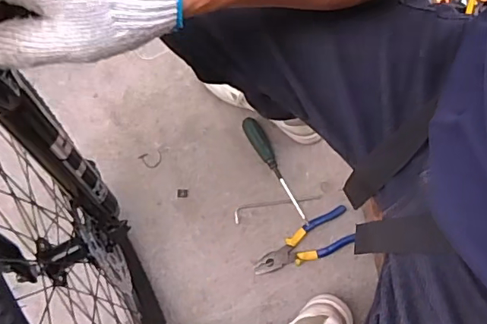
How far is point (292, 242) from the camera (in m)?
0.89
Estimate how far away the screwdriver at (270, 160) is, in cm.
92.6
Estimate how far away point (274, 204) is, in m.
0.92
